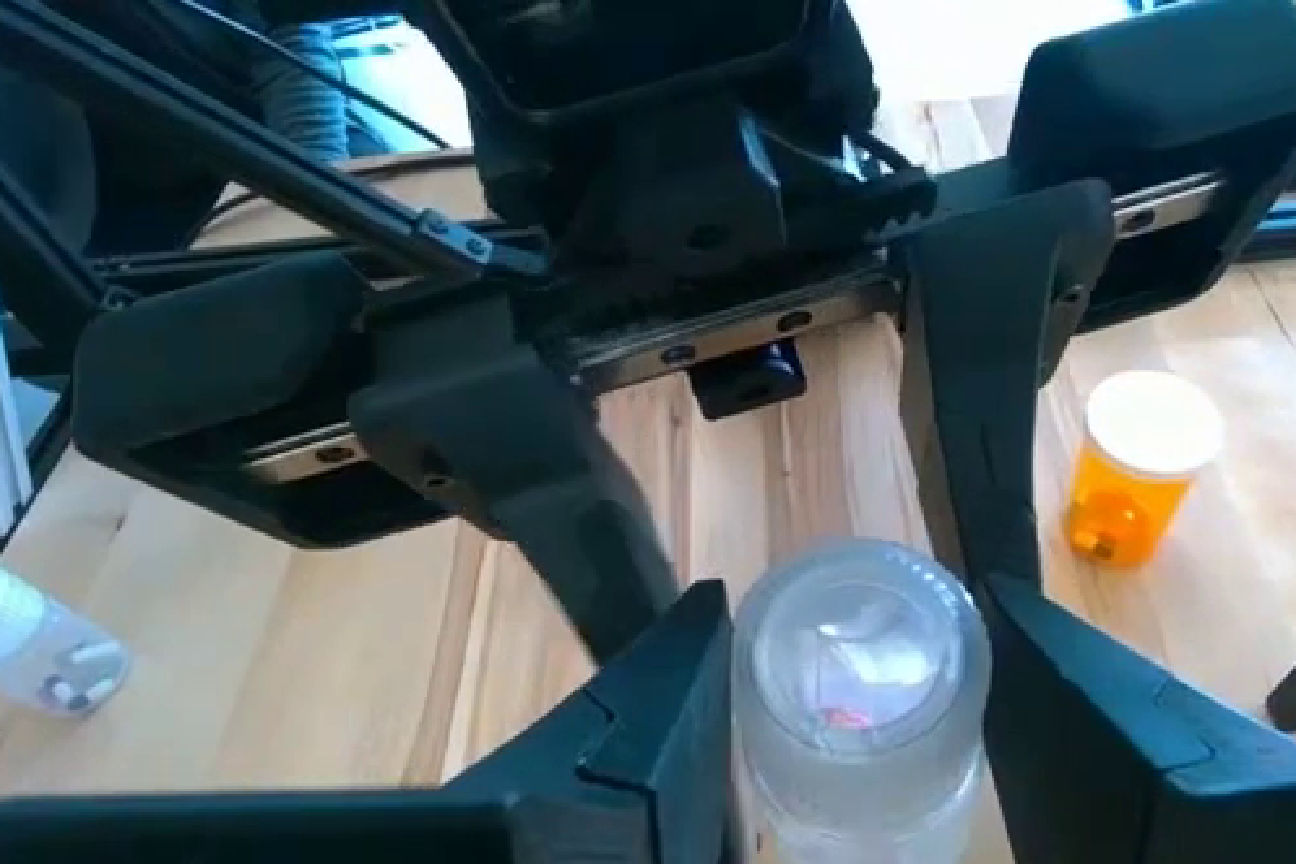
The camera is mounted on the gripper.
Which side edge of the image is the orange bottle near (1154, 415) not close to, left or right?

left

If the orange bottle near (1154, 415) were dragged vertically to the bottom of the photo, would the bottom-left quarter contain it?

no

